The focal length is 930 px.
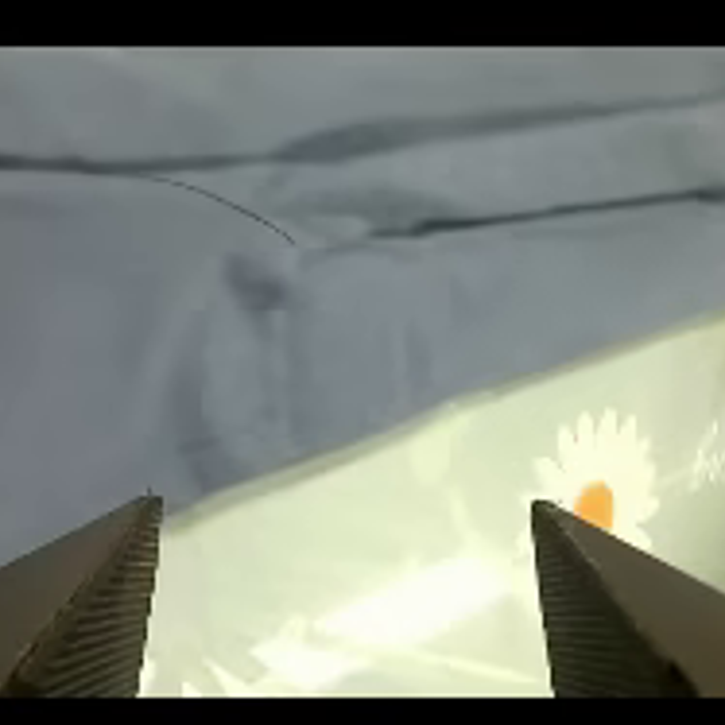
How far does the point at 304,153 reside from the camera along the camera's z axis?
368 millimetres

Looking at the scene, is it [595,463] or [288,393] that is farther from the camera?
[595,463]

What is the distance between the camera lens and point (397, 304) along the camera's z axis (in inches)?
15.95

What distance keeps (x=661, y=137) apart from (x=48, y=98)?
13.29 inches

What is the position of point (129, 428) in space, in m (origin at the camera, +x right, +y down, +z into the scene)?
(-0.083, 0.024, 0.331)

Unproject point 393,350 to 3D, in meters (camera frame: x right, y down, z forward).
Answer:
(0.014, -0.005, 0.407)

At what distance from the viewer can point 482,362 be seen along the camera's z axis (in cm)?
44.2

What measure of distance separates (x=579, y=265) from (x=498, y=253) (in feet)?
0.201

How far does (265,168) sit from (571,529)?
274 mm

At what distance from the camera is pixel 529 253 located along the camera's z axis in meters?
0.454

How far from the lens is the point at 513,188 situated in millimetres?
442

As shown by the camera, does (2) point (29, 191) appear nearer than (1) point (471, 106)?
Yes

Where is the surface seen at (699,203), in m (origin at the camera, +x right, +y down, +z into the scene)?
(0.194, -0.092, 0.540)

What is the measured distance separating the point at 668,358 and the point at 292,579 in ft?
0.899

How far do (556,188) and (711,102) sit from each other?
14.3 centimetres

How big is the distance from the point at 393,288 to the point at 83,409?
146mm

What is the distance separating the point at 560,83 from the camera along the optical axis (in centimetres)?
45.0

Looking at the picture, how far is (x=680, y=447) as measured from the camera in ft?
1.825

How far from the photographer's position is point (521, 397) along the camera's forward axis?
18.18 inches

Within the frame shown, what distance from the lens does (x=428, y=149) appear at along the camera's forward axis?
40.6 centimetres
